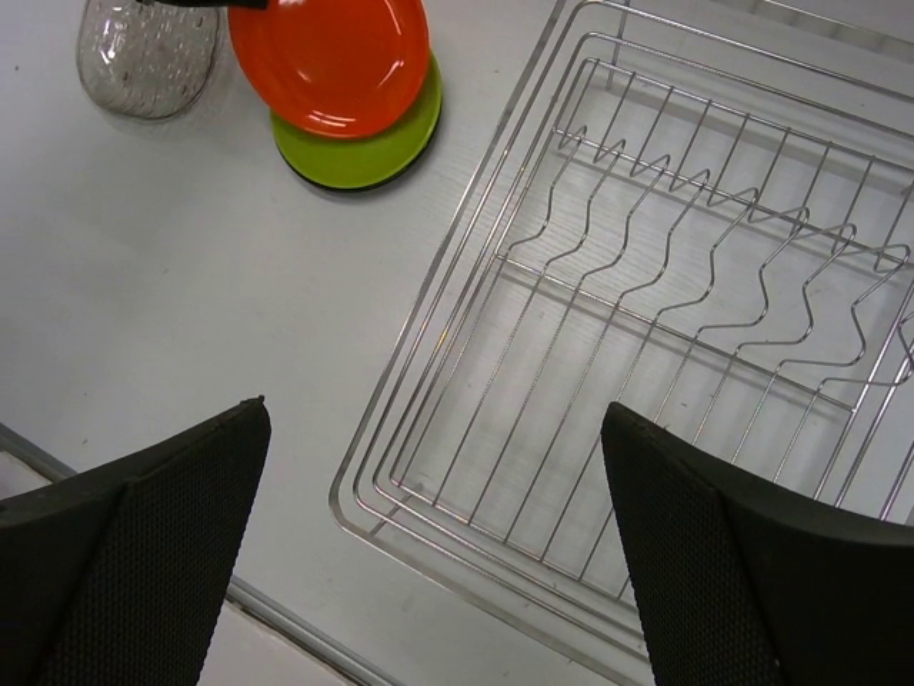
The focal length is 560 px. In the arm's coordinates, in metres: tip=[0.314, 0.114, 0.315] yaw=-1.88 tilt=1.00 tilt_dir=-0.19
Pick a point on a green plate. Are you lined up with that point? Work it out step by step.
Green plate: pixel (372, 143)
Spot straight below the gripper: (517, 412)
Gap right in the image ≈ -0.121 m
Gap up in the image ≈ 0.226 m
Image right, in the arm's axes = (cos(yaw), sin(yaw)) = (cos(-1.88), sin(-1.88)) = (-0.304, -0.953)
Image up, in the arm's axes = (-sin(yaw), cos(yaw)) = (0.953, -0.304)
Move = gap right * image right + gap up * image up = -0.121 * (-0.304, -0.953) + 0.226 * (0.953, -0.304) = (0.252, 0.047) m
Target = tip + move = (0.314, 0.114) + (0.252, 0.047) = (0.566, 0.161) m
Length of the move = sqrt(0.252^2 + 0.047^2) = 0.256 m
Lined up (within 0.02 m)? 0.256 >= 0.02, so no
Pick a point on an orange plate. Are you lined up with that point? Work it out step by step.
Orange plate: pixel (332, 50)
Spot straight below the gripper: (517, 412)
Gap right in the image ≈ -0.150 m
Gap up in the image ≈ 0.299 m
Image right, in the arm's axes = (cos(yaw), sin(yaw)) = (cos(-1.88), sin(-1.88)) = (-0.304, -0.953)
Image up, in the arm's axes = (-sin(yaw), cos(yaw)) = (0.953, -0.304)
Move = gap right * image right + gap up * image up = -0.150 * (-0.304, -0.953) + 0.299 * (0.953, -0.304) = (0.331, 0.052) m
Target = tip + move = (0.314, 0.114) + (0.331, 0.052) = (0.645, 0.166) m
Length of the move = sqrt(0.331^2 + 0.052^2) = 0.335 m
Lined up (within 0.02 m)? 0.335 >= 0.02, so no
